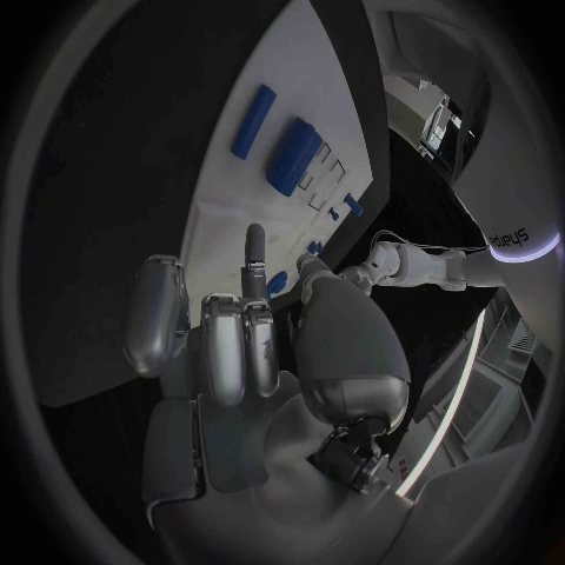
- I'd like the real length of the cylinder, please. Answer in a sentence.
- The maximum extent of the cylinder is roughly 60 mm.
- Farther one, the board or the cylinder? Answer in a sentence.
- Of the board and the cylinder, the camera is farther from the board.
